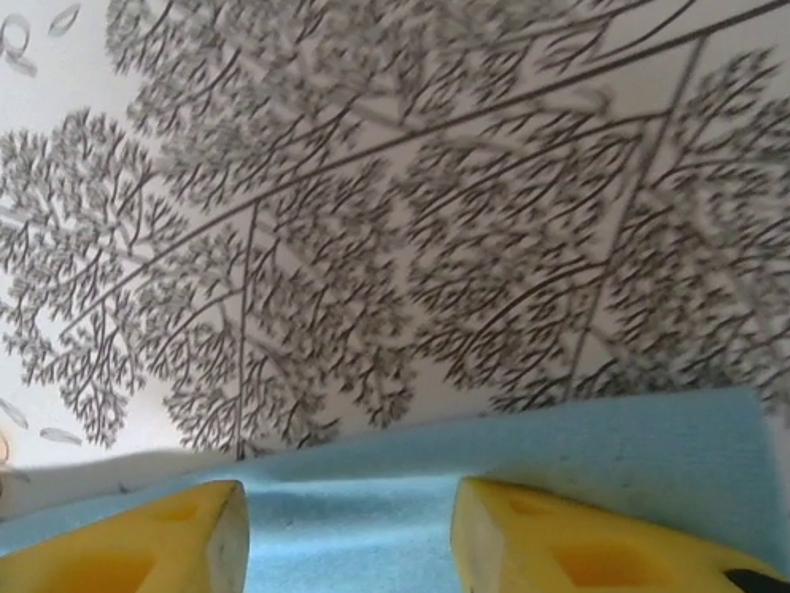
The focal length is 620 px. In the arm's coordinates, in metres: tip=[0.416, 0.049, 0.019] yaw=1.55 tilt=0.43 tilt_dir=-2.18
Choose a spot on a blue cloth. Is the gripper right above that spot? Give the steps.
Blue cloth: at (352, 573)
Where the gripper would land: (365, 490)
Error right in the image ≈ -0.003 m
Error up in the image ≈ -0.017 m
Image right, in the arm's axes = (cos(yaw), sin(yaw)) = (cos(1.55), sin(1.55)) = (0.021, 1.000)
Image up, in the arm's axes = (-sin(yaw), cos(yaw)) = (-1.000, 0.021)
Move = error right × image right + error up × image up = -0.003 × (0.021, 1.000) + (-0.017) × (-1.000, 0.021) = (0.017, -0.003) m
Target = tip + move = (0.416, 0.049) + (0.017, -0.003) = (0.433, 0.046) m
Length of the move = √(0.017² + (-0.003)²) = 0.017 m
Lined up (within 0.02 m)? 0.017 < 0.02, so yes
